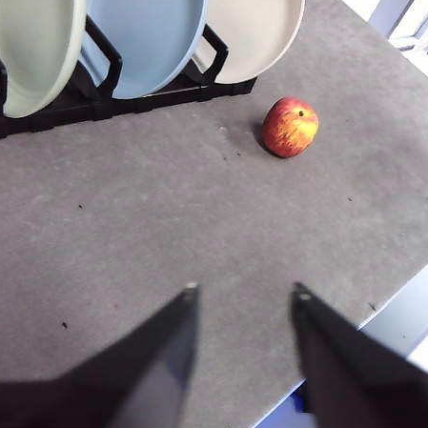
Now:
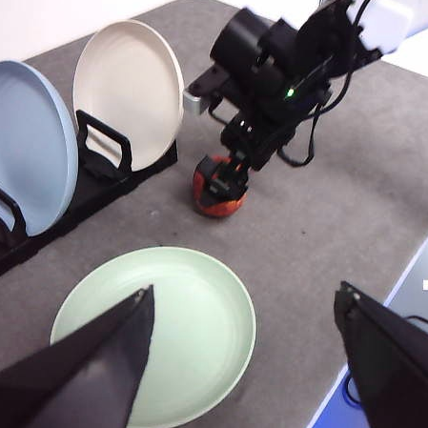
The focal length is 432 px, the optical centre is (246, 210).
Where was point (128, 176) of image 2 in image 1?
[208, 85]
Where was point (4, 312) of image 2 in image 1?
[67, 157]
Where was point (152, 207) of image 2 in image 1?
[222, 123]
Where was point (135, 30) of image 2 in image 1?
out of view
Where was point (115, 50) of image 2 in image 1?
out of view
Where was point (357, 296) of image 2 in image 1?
on the gripper
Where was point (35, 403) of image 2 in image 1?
on the gripper
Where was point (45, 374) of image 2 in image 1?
on the gripper
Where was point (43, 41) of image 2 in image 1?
out of view
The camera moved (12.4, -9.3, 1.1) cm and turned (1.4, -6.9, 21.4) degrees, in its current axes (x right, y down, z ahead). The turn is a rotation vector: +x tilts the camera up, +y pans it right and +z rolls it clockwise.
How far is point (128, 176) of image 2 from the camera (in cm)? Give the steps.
Same point in image 1: (208, 85)
Lens distortion: small
With the camera's turn undone = (208, 85) rotated by (-1.4, 6.9, -21.4) degrees = (219, 110)
Parallax in x = 219 - 128 = 91 px
Pixels from centre = 219 - 246 = -27 px
Depth = (focal length × move right - pixels from centre × move ahead) / parallax = (432 × 12.4 - (-27) × 1.1) / 91 = (5356.8 - (-29.7)) / 91 = 5386.5 / 91 = 59.2 cm
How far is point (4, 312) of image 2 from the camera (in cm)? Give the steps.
Same point in image 1: (67, 157)
Lens distortion: small
With the camera's turn undone = (67, 157) rotated by (-1.4, 6.9, -21.4) degrees = (120, 226)
Parallax in x = 120 - 4 = 116 px
Pixels from centre = 120 - 246 = -126 px
Depth = (focal length × move right - pixels from centre × move ahead) / parallax = (432 × 12.4 - (-126) × 1.1) / 116 = (5356.8 - (-138.6)) / 116 = 5495.4 / 116 = 47.4 cm
